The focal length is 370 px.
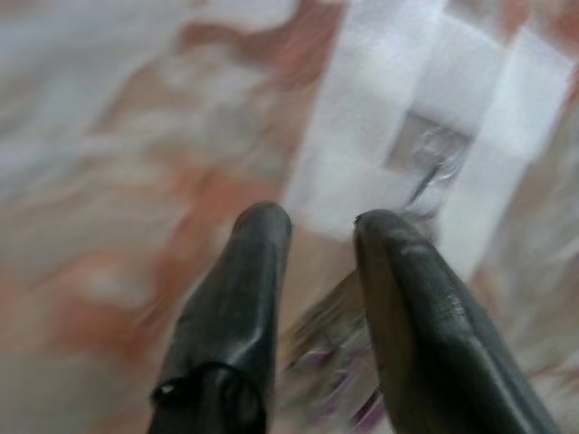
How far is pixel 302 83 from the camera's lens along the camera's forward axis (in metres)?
0.119

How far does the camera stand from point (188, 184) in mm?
119

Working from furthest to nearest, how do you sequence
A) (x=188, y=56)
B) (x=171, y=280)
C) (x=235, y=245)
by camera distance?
(x=171, y=280)
(x=188, y=56)
(x=235, y=245)

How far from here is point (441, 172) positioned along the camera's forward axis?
0.471 ft

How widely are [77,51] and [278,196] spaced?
0.239 feet

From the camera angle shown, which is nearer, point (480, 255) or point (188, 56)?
point (188, 56)

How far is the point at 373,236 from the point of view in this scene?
85mm

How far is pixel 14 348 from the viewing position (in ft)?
0.387

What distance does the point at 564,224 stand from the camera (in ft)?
0.577

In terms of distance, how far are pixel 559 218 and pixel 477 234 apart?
1.93 inches

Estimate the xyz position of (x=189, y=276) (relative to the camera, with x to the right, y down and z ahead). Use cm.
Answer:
(-3.5, 2.2, 12.9)

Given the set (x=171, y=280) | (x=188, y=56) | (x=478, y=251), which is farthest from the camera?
(x=478, y=251)

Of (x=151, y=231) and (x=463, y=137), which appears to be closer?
(x=151, y=231)

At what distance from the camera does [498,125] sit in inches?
5.65

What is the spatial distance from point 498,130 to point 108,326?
0.165 meters

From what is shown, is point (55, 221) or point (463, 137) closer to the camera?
point (55, 221)

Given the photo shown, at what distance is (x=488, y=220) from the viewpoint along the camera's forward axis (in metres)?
0.159

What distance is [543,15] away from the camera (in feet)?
0.441

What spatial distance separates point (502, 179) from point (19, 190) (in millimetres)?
176

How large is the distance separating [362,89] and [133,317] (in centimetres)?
11.2

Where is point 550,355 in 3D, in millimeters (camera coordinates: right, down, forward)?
(159, 85, 217)

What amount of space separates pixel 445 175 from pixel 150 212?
0.111 m

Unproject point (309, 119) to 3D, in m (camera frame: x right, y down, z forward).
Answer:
(0.008, -0.032, 0.124)
